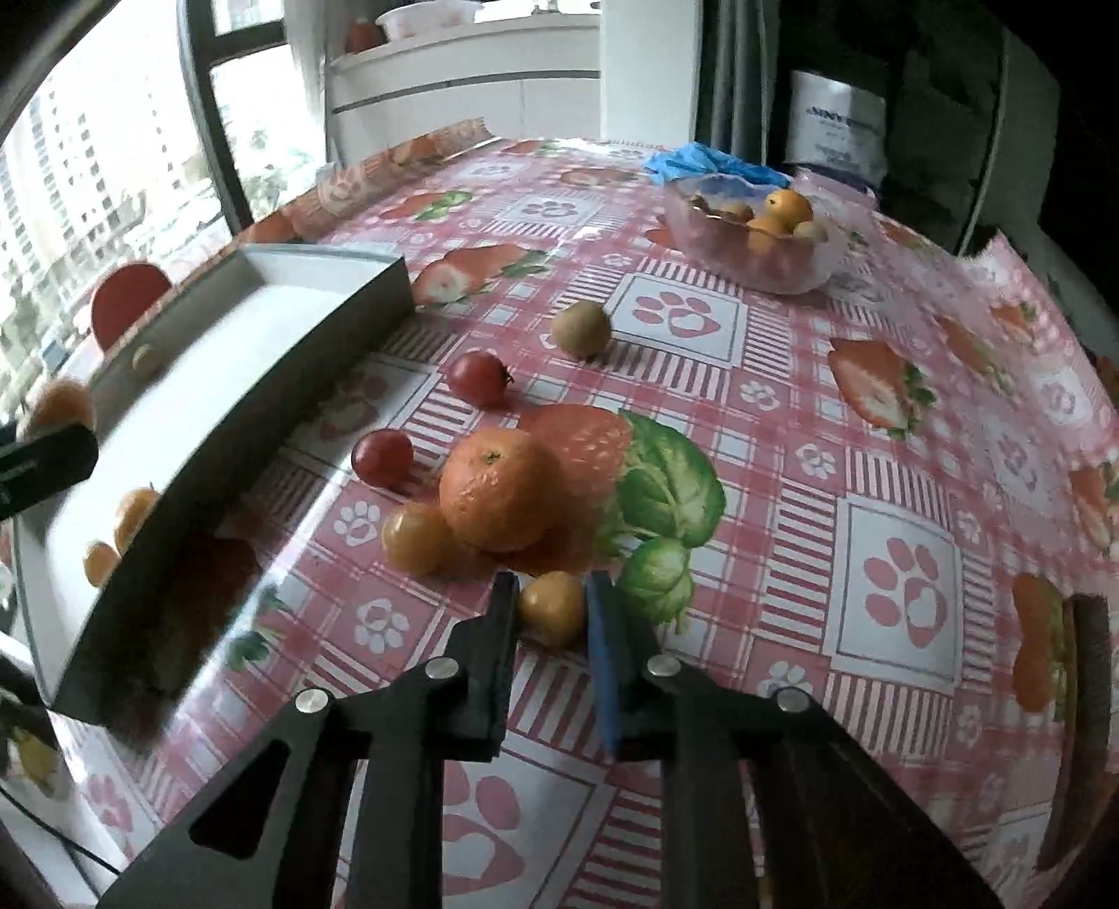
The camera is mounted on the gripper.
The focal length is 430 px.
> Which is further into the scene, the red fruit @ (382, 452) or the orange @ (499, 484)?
The red fruit.
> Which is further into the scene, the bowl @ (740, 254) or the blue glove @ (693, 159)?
The blue glove.
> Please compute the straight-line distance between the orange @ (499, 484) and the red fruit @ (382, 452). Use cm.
5.5 centimeters.
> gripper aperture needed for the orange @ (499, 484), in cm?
3.6 centimeters.
